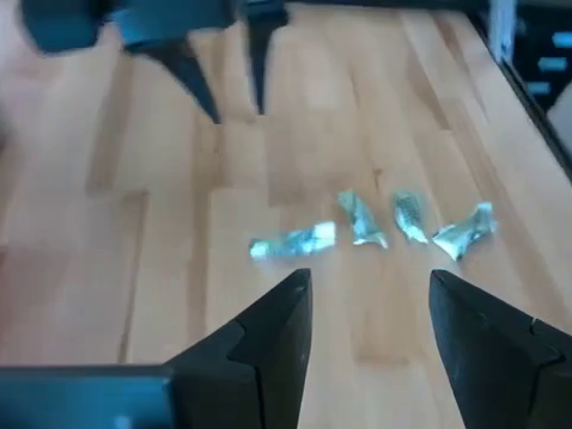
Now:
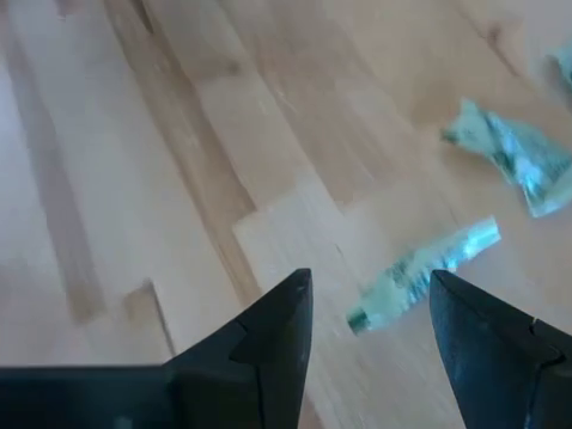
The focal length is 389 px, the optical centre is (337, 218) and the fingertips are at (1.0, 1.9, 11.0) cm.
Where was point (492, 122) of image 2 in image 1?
[356, 200]
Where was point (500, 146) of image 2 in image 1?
[354, 211]
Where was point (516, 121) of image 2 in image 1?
[367, 207]
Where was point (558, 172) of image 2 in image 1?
[371, 232]
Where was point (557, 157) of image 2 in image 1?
[374, 226]
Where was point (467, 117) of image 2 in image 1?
[346, 192]
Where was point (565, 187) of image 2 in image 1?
[371, 238]
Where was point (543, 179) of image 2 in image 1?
[364, 232]
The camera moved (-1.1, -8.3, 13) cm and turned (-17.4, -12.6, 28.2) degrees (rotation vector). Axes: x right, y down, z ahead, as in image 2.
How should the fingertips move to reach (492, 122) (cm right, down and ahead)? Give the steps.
Match in image 1: (356, 200)
Lens distortion: small
With the camera's turn undone = (356, 200) rotated by (17.4, 12.6, -28.2) degrees = (403, 48)
Parallax in x = 403 − 492 = -89 px
Pixels from centre = 403 − 337 = 66 px
Depth = (focal length × move right − pixels from centre × move ahead) ÷ parallax = (389 × (-1.1) − 66 × 13) ÷ (-89) = (-427.9 − 858) ÷ (-89) = -1285.9 ÷ (-89) = 14.4 cm
Right of the camera = (x − centre x) × depth ÷ focal length = (492 − 337) × 14.4 ÷ 389 = 5.7 cm
Down from the camera = (y − centre y) × depth ÷ focal length = (122 − 218) × 14.4 ÷ 389 = -3.6 cm
Offset = (right, down, depth) − fingertips = (5.7, -3.6, 14.4) − (1.0, 1.9, 11.0) = (4.7, -5.5, 3.4) cm
Between the fingers? no
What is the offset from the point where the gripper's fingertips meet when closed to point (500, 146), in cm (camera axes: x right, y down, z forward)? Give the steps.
Match in image 1: (354, 211)
Lens distortion: small
With the camera's turn undone = (354, 211) rotated by (17.4, 12.6, -28.2) degrees = (406, 60)
Parallax in x = 406 − 500 = -94 px
Pixels from centre = 406 − 337 = 69 px
Depth = (focal length × move right − pixels from centre × move ahead) ÷ parallax = (389 × (-1.1) − 69 × 13) ÷ (-94) = (-427.9 − 897) ÷ (-94) = -1324.9 ÷ (-94) = 14.1 cm
Right of the camera = (x − centre x) × depth ÷ focal length = (500 − 337) × 14.1 ÷ 389 = 5.9 cm
Down from the camera = (y − centre y) × depth ÷ focal length = (146 − 218) × 14.1 ÷ 389 = -2.6 cm
Offset = (right, down, depth) − fingertips = (5.9, -2.6, 14.1) − (1.0, 1.9, 11.0) = (4.9, -4.5, 3.1) cm
Between the fingers? no
